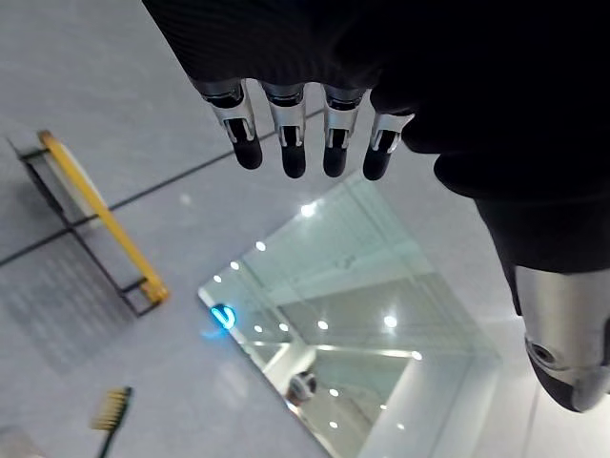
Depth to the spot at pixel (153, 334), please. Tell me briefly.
That's 457 mm.
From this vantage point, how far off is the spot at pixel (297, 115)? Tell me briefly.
About 153 mm.
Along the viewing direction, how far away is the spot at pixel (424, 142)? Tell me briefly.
Roughly 86 mm from the viewpoint.
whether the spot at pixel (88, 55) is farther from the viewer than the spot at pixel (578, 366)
Yes
